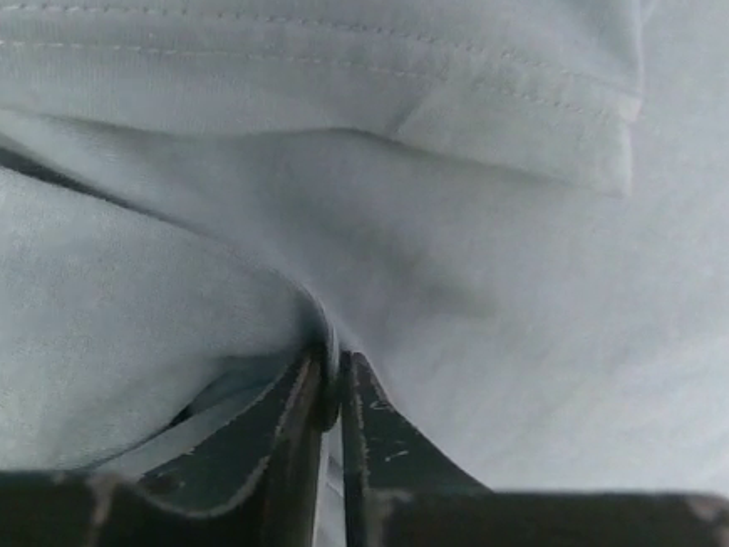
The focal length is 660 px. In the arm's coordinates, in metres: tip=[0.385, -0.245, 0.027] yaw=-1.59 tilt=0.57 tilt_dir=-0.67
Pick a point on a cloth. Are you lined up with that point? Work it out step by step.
Cloth: pixel (165, 131)
Spot straight below the gripper: (318, 343)
Gap right in the picture ≈ -0.030 m
Gap up in the picture ≈ 0.054 m
Picture right, in the arm's axes = (cos(yaw), sin(yaw)) = (cos(-1.59), sin(-1.59)) = (-0.019, -1.000)
Picture up, in the arm's axes = (-sin(yaw), cos(yaw)) = (1.000, -0.019)
Move = gap right × picture right + gap up × picture up = -0.030 × (-0.019, -1.000) + 0.054 × (1.000, -0.019) = (0.055, 0.029) m
Goal = tip + move = (0.385, -0.245) + (0.055, 0.029) = (0.440, -0.216) m
Length of the move = √(0.055² + 0.029²) = 0.062 m
Lined up (within 0.02 m)? 0.062 ≥ 0.02, so no
